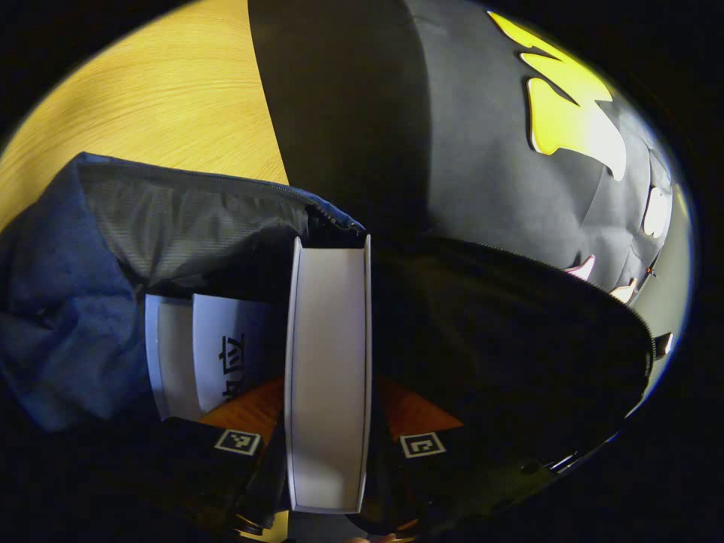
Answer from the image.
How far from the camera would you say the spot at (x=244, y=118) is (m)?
0.142 metres
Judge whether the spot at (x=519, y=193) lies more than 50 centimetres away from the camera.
No
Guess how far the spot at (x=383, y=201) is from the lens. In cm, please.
27.3 centimetres
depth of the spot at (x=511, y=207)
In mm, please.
277 millimetres
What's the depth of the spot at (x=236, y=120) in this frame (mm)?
132 millimetres
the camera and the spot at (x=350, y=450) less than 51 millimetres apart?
No
